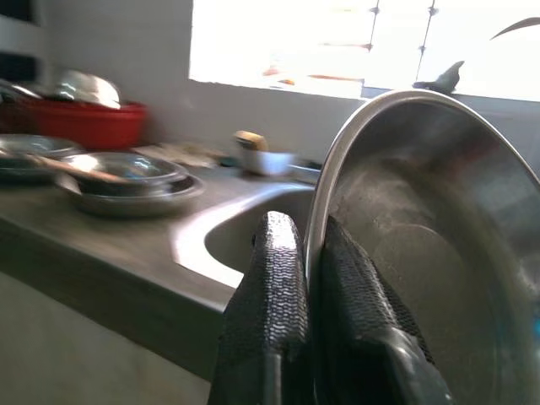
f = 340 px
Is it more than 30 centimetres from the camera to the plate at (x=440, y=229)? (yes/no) no
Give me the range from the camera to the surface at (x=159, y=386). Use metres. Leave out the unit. 0.373
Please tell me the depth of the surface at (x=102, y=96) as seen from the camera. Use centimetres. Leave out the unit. 80.9
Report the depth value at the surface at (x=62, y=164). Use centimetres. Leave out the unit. 34.9
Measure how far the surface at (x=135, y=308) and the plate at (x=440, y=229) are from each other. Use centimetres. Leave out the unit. 28.6
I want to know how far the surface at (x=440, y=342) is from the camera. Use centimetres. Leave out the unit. 14.8
